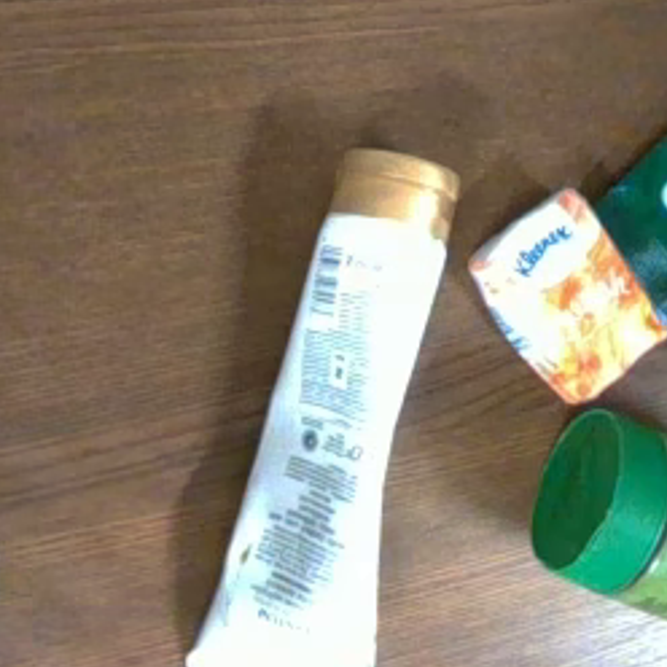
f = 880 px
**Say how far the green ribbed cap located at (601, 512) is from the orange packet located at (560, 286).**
8.8 centimeters

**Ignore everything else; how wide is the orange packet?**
5.6 centimeters

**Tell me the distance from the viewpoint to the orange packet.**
35.2 centimeters

